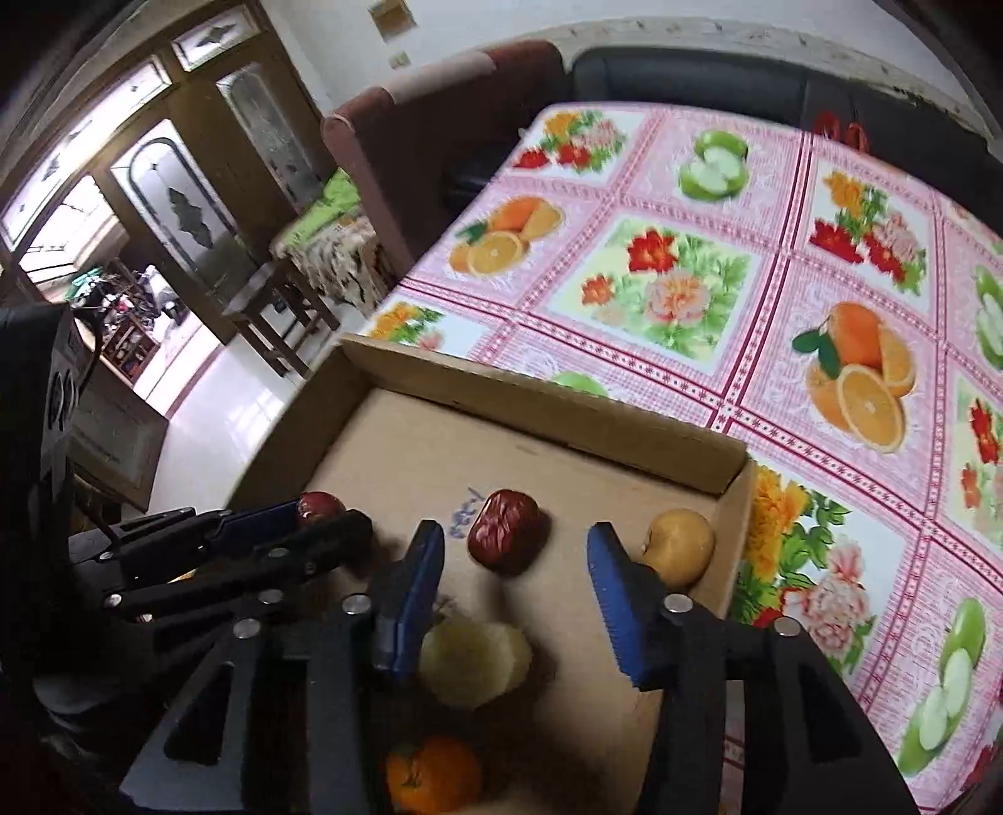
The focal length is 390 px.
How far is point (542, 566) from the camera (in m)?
0.14
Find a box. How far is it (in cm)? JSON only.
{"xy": [545, 408], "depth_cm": 14.4}
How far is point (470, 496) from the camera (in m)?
0.16
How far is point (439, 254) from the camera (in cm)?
26.8
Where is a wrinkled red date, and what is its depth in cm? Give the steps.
Pixel: (506, 532)
Edge pixels: (488, 569), (529, 496)
Size in pixels = sqrt((529 - 488)^2 + (569 - 496)^2) = 84 px
True size ≈ 3.1 cm
Depth = focal length * true size / size in pixels = 390 * 3.1 / 84 = 14.4 cm
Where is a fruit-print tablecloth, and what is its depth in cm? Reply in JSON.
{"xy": [689, 282], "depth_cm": 18.6}
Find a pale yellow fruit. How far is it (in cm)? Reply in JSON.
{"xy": [474, 652], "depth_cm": 9.9}
